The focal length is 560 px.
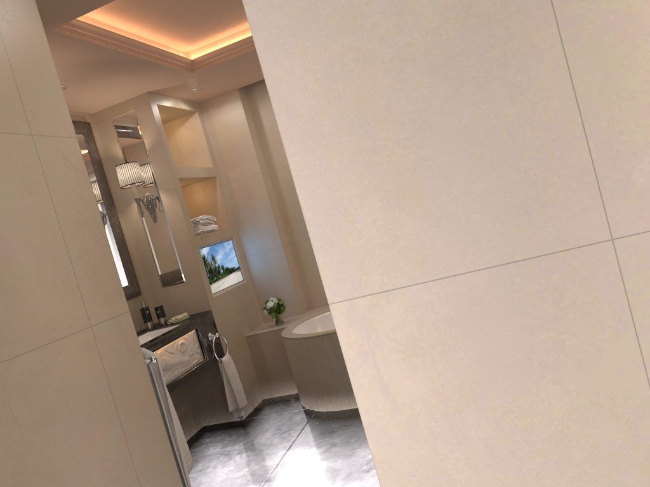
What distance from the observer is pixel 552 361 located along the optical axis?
0.84 m

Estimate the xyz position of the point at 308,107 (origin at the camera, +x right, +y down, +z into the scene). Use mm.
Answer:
(-27, -216, 893)

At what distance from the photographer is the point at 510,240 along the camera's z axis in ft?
2.73

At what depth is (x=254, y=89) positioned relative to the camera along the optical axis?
15.7 feet

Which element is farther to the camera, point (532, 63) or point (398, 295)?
point (398, 295)

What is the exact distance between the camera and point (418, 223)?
87 centimetres

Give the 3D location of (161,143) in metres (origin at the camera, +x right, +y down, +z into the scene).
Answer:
(-1.18, -0.72, 4.07)

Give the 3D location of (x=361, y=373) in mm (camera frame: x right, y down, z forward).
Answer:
(60, 215, 928)

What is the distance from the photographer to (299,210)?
15.8 feet

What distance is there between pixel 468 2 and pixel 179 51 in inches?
134

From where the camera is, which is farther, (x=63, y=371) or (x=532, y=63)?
(x=63, y=371)

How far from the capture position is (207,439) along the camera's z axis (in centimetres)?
397

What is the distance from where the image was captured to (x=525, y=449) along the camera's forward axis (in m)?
0.87

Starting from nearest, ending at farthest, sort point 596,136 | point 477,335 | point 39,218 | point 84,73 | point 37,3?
point 596,136, point 477,335, point 39,218, point 37,3, point 84,73

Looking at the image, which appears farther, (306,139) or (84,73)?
(84,73)

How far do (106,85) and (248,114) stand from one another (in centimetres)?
133

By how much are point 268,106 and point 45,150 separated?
3103 mm

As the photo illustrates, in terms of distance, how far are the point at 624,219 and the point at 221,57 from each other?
3.47m

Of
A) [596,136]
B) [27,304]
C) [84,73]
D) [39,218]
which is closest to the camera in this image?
[596,136]

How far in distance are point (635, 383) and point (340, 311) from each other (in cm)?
45

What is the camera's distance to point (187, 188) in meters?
4.82

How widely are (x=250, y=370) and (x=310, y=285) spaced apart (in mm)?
894

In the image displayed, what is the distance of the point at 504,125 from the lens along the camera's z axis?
814 mm
